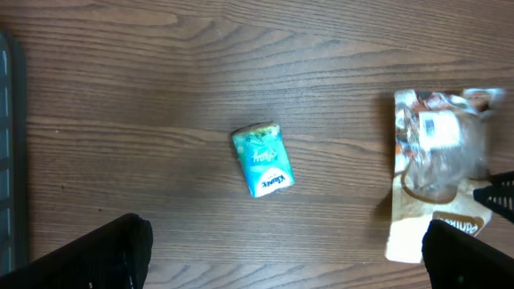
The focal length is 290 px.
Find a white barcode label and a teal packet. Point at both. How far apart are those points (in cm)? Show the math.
White barcode label: at (440, 133), depth ≈ 34.3 cm
Teal packet: at (259, 143), depth ≈ 31.0 cm
Offset in the image plane ≈ 21.4 cm
Depth offset = 34.3 - 31.0 = 3.3 cm
Total distance = sqrt(offset in the image plane^2 + depth offset^2) = sqrt(21.4^2 + 3.3^2) = 21.7 cm
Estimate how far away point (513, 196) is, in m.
0.298
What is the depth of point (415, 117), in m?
0.334
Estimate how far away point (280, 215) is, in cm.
35.4
